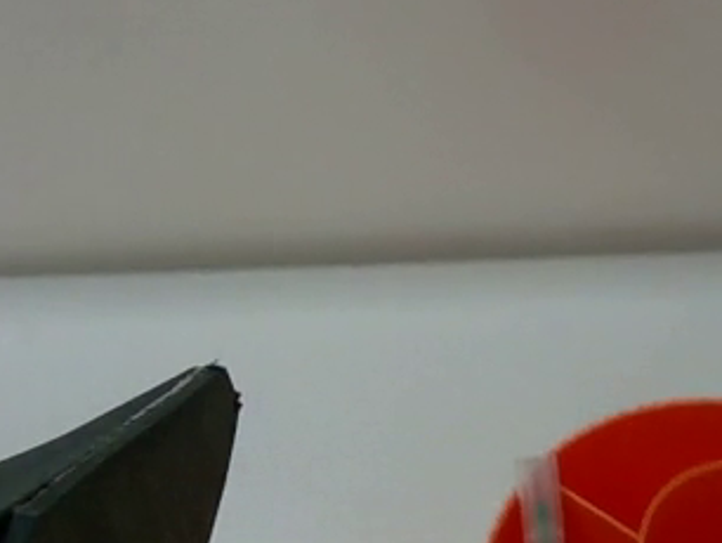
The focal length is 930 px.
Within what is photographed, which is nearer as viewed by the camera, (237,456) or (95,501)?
(95,501)

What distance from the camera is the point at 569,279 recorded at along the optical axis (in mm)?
480

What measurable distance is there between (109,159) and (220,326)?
0.100 meters

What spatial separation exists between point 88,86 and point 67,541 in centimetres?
38.6

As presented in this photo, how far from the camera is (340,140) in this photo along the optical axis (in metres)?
0.465

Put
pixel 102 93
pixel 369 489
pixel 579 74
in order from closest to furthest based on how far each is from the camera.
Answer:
pixel 369 489 < pixel 579 74 < pixel 102 93

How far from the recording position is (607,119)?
44.2 centimetres

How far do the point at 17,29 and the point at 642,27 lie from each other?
282 millimetres

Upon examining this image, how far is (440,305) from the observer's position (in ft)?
1.569

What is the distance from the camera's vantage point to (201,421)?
144 mm

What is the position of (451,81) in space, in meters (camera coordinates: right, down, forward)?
(0.043, -0.090, 0.437)

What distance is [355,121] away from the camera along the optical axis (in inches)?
17.97

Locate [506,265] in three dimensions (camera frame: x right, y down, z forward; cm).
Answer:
(7.8, -0.3, 49.6)

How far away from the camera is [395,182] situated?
1.574 ft

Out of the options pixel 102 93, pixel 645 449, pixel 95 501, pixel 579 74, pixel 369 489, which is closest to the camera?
pixel 95 501

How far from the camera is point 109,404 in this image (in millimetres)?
458

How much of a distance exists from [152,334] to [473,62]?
21.2 cm

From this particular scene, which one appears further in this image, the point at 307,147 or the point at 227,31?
the point at 307,147

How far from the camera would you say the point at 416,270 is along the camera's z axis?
0.501m

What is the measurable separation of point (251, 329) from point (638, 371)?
0.194 meters

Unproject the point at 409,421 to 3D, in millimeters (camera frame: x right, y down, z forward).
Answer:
(23, 68, 425)

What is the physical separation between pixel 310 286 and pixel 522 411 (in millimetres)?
140

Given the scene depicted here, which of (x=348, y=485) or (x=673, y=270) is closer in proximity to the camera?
(x=348, y=485)
